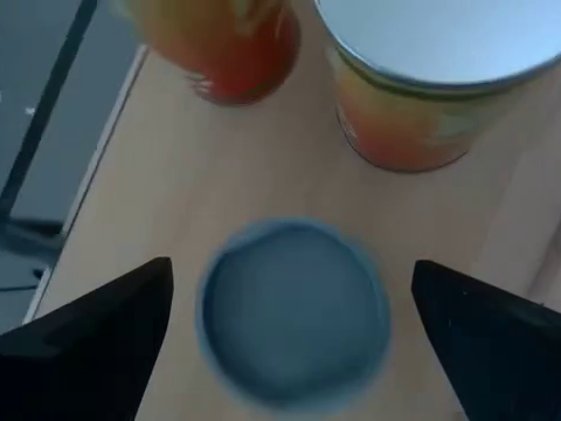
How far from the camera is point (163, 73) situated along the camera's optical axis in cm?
21.2

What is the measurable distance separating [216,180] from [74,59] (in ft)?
4.63

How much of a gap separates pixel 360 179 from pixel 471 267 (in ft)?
0.27

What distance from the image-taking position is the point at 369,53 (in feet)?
0.27

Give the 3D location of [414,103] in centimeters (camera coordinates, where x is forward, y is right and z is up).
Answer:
(9.1, 3.2, 2.5)

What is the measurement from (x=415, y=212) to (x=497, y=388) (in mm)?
103

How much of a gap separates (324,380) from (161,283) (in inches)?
2.58

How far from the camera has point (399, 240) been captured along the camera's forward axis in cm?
17.3

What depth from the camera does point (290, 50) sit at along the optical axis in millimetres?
183

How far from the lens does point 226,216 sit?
19.3 cm

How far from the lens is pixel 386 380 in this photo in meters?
0.21

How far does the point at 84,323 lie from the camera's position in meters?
0.06

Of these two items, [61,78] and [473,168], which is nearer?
[473,168]

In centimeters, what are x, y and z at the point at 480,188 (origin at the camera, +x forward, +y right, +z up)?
(17.1, 8.9, 1.0)

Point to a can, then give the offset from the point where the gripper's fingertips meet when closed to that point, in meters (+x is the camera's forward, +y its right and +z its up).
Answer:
(295,306), offset (0.021, -0.002, -0.013)

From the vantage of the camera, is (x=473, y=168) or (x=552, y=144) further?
(x=552, y=144)

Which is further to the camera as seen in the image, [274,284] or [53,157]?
[53,157]

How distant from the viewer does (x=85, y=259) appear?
209 mm
